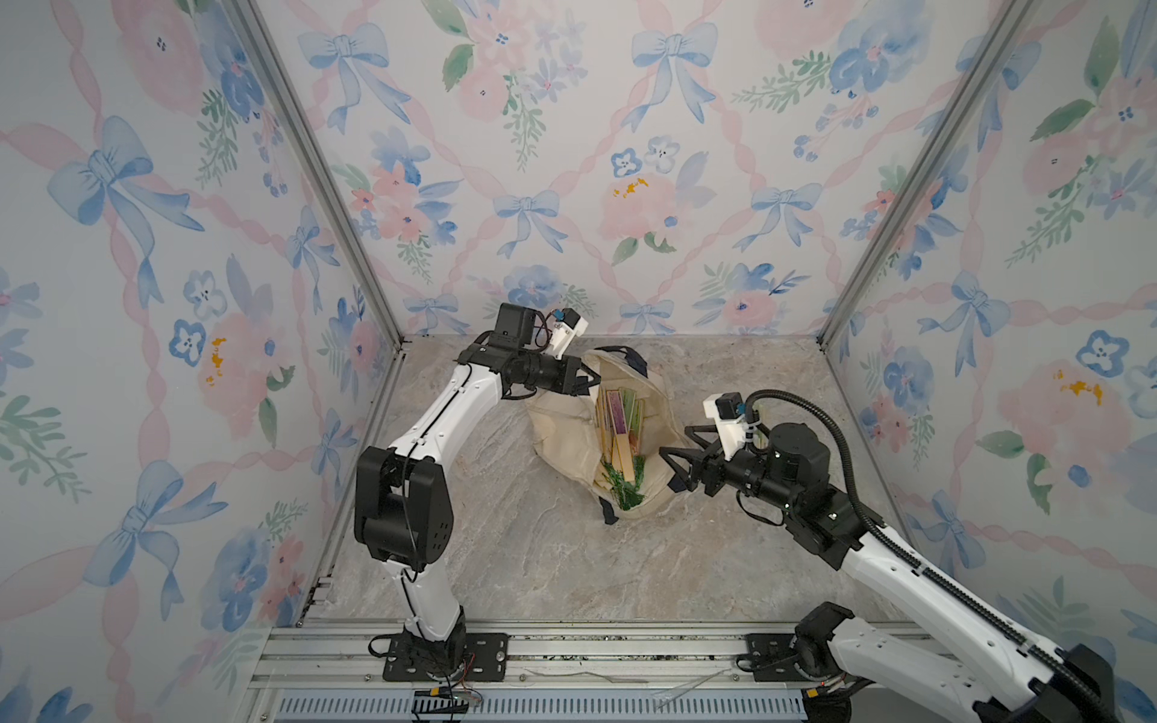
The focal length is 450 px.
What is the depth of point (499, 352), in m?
0.664
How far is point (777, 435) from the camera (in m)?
0.575
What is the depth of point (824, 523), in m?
0.543
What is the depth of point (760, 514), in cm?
92.4
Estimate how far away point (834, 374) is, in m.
1.225
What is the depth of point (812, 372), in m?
1.171
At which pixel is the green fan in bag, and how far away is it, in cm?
(628, 493), 92.2 cm
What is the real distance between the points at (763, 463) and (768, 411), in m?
0.485
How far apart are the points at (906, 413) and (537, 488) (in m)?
0.809
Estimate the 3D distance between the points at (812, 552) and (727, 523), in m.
0.362
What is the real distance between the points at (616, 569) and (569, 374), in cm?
39.1
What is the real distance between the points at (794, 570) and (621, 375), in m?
0.496
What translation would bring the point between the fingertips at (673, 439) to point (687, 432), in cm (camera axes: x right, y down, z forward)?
2.9, -0.8, 2.3
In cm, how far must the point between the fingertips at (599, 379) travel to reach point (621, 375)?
4.1
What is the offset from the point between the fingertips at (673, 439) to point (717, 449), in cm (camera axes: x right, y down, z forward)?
4.9, 0.5, -7.9
